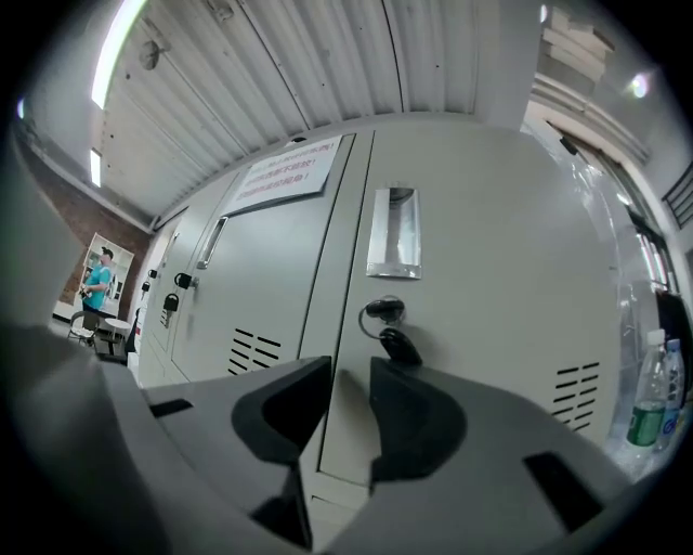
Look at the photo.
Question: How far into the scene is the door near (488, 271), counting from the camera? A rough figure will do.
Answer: 0.10 meters

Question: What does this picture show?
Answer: It shows a fisheye view of a gripper held up to a row of pale metal lockers, with a key hanging from the nearest lock.

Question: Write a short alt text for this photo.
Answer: A gripper's two dark-tipped fingers in front of a closed grey locker with a key in its lock.

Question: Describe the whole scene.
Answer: A gripper with black fingertips faces pale grey metal lockers, which have vents, recessed handles and keys in their locks. A paper sign with red writing is stuck on one of them, and plastic bottles stand at the right. In the background at the left, a person in a blue top and dark cap stands near a table and chair under a ceiling with bright strip lights.

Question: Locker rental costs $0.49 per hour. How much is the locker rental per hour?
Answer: $0.49 per hour

